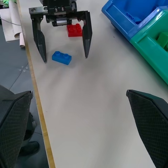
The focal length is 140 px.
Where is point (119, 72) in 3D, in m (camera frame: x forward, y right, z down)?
(0.243, 0.061, -0.021)

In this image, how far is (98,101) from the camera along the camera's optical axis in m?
0.205

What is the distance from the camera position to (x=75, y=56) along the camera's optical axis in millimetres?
258

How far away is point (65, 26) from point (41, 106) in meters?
0.206

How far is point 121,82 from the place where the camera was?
22.9cm

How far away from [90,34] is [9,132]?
8.12 inches

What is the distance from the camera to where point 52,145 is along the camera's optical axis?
161 mm

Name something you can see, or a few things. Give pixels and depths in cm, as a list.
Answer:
- red block [74,30]: 29.4 cm

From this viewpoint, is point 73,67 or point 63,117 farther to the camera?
point 73,67

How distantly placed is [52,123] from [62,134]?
0.76 inches

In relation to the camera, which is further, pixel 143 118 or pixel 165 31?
pixel 165 31

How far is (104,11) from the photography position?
312mm

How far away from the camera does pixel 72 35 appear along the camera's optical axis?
29.3cm

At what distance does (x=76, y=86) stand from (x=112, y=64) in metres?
0.083

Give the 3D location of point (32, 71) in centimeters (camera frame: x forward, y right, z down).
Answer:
(22.6, -8.5, -2.1)

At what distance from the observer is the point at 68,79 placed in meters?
0.224

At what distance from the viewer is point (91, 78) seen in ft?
0.756

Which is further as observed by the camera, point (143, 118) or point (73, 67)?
point (73, 67)
